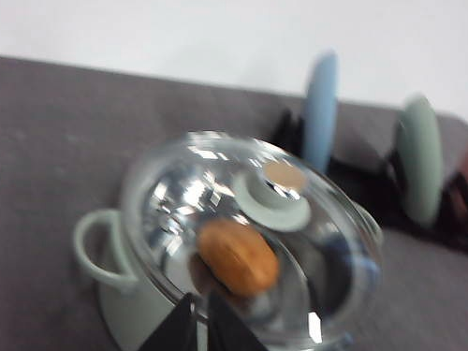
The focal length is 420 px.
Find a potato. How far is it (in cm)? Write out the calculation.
Location: (240, 258)
Endpoints: (213, 221), (263, 291)
Apparent size = sqrt((263 - 213)^2 + (291 - 221)^2) = 86 px
Physical size ≈ 8.7 cm
Depth = focal length * physical size / apparent size = 420 * 8.7 / 86 = 42.5 cm
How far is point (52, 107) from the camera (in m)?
0.644
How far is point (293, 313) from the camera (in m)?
0.454
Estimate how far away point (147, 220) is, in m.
0.400
